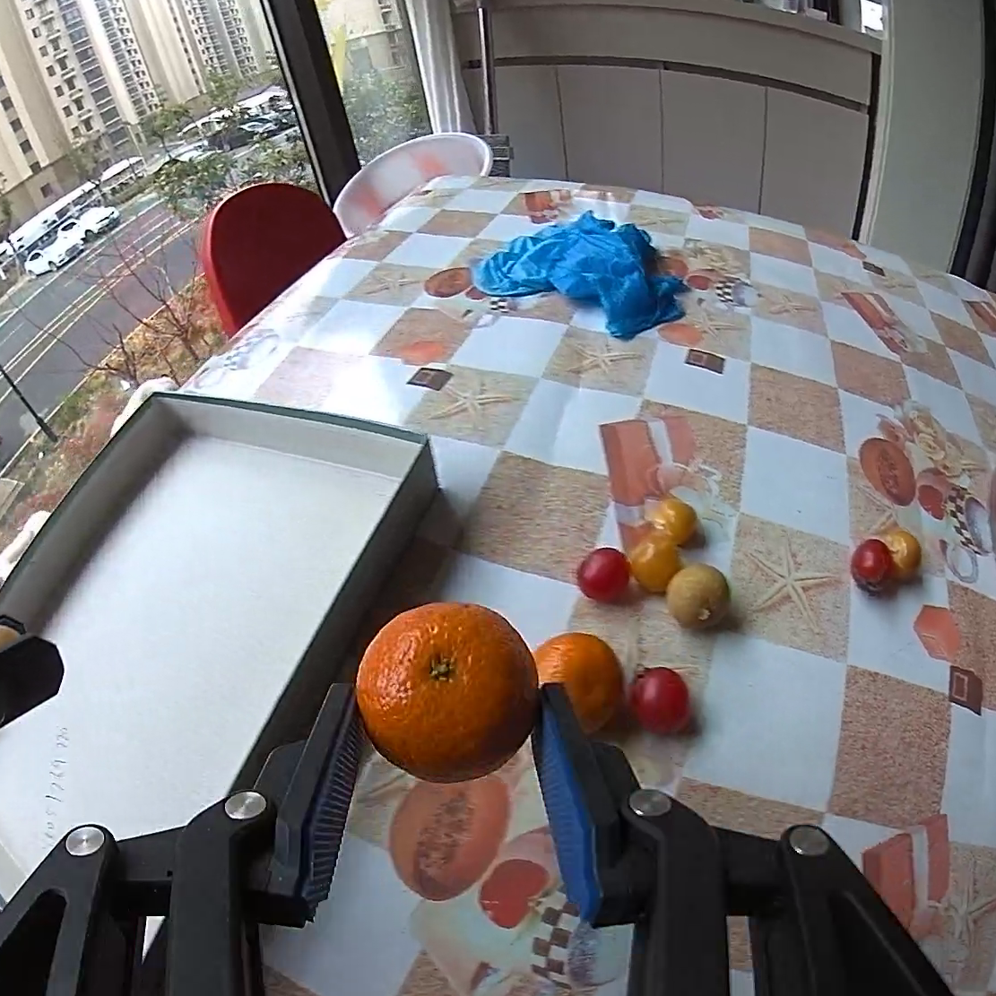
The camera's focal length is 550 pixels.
Prompt: the cherry tomato at (873, 567) vs the orange at (446, 684), which is further away
Response: the cherry tomato

Prompt: Is the orange at (446, 684) more than 2.1cm in width? Answer yes or no.
Response: yes

